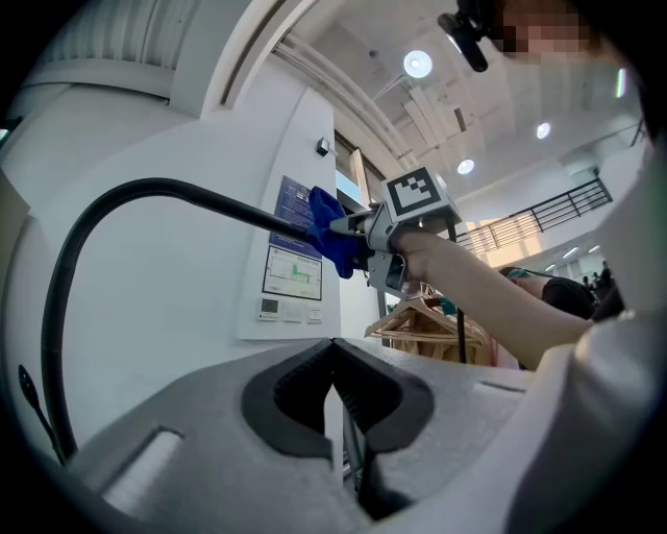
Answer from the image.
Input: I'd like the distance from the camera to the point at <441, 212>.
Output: 0.5 ft
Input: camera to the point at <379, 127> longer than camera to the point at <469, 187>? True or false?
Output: false
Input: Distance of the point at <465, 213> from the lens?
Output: 12.4 ft
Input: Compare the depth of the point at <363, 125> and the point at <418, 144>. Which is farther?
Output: the point at <418, 144>
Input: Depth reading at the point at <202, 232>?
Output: 1.6 ft
